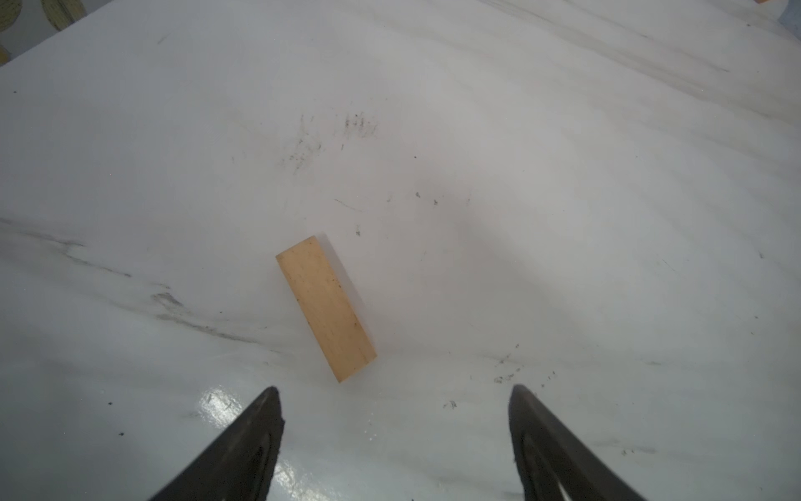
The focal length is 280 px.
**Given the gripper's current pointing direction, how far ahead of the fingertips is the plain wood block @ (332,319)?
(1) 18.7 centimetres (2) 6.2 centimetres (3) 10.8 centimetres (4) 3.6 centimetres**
2

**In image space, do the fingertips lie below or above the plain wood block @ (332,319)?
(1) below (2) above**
1

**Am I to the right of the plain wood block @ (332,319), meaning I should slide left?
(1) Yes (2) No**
1

